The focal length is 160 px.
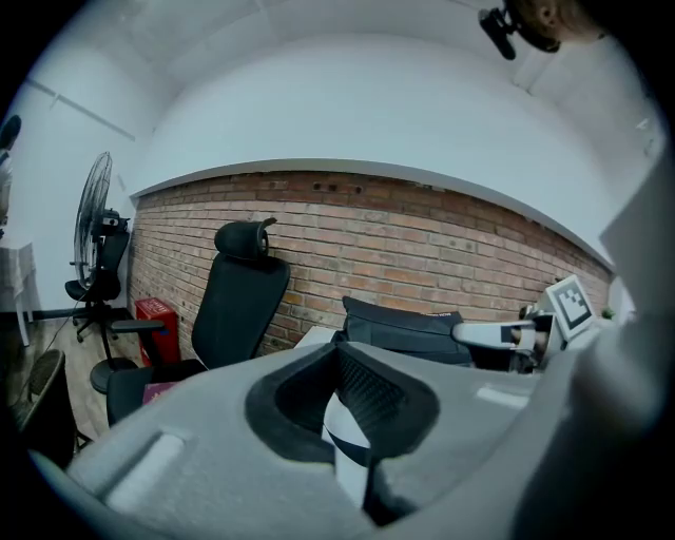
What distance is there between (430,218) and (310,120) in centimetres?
69.4

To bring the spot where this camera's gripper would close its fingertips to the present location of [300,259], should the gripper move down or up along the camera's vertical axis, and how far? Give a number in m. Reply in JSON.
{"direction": "up", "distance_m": 0.088}

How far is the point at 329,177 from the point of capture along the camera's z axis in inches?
26.94

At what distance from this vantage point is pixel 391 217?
64.2cm

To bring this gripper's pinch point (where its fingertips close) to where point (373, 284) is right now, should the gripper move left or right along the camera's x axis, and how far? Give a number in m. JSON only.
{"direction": "right", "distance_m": 0.142}

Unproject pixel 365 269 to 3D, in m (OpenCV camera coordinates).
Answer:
(0.116, 0.007, 0.648)

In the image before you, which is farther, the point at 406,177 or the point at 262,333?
the point at 406,177

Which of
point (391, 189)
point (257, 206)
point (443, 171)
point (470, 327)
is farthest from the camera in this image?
point (257, 206)

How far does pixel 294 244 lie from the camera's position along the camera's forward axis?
0.694 m

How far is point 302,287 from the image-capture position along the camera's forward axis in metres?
0.682

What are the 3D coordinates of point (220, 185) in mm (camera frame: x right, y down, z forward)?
(-708, -505, 777)

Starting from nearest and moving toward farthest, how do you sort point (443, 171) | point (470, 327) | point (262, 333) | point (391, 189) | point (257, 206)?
1. point (470, 327)
2. point (262, 333)
3. point (443, 171)
4. point (391, 189)
5. point (257, 206)

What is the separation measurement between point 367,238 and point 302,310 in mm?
420

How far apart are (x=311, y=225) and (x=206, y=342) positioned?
26.87 inches

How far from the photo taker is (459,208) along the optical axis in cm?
59.8

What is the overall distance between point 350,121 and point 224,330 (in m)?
0.968

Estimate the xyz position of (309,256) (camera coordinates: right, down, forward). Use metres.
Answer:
(-0.121, -0.048, 0.683)

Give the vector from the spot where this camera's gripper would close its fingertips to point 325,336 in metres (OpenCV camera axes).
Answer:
(-0.054, 0.212, 0.468)

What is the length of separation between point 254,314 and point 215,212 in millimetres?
733

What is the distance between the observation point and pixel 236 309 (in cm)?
48.5

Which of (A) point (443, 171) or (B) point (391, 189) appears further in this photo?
(B) point (391, 189)

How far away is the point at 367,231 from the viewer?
654 millimetres

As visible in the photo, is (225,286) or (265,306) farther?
(225,286)

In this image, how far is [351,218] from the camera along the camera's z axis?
665 mm

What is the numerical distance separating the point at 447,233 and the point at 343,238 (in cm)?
46.1

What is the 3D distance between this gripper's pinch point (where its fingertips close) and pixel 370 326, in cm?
20.2

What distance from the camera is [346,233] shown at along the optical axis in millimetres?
665
